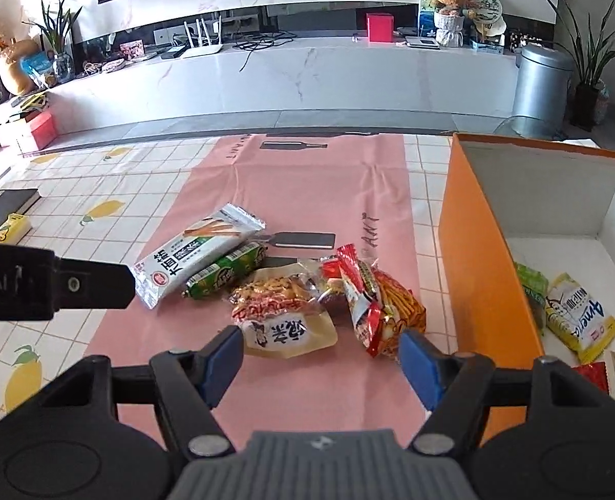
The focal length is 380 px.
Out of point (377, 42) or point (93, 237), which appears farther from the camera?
point (377, 42)

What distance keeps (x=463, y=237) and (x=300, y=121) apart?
1.450 m

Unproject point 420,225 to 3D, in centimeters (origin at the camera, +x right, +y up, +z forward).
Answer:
(12.1, 2.6, 40.2)

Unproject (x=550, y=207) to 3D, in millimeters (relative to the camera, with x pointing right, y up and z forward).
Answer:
(260, 45, 351)

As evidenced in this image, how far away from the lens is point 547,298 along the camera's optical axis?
0.293 meters

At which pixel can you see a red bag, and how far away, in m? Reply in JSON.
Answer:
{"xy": [382, 303], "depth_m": 0.247}

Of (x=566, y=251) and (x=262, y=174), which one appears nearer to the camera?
(x=566, y=251)

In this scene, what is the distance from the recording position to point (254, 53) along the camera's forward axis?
155.2cm

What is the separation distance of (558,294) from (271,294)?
0.838ft

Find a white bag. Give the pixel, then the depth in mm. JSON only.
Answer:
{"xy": [195, 254], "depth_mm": 350}

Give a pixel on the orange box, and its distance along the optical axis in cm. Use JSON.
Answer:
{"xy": [476, 267], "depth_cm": 25.3}

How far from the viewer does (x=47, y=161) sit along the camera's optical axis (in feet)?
2.087

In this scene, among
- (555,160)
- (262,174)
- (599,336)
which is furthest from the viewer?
(262,174)

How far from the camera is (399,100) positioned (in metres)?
1.624

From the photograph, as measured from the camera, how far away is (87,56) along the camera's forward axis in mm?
1832

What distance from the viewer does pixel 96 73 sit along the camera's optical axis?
1.694 m

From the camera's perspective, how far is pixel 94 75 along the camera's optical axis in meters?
1.681

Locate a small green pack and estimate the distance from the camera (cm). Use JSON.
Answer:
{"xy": [226, 277], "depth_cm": 34.3}

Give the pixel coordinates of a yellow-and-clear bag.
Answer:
[280, 313]

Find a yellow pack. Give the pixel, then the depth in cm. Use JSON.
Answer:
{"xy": [581, 316], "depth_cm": 27.3}

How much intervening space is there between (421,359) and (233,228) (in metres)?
0.294

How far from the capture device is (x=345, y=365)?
0.930 ft

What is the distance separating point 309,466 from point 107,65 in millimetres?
2198
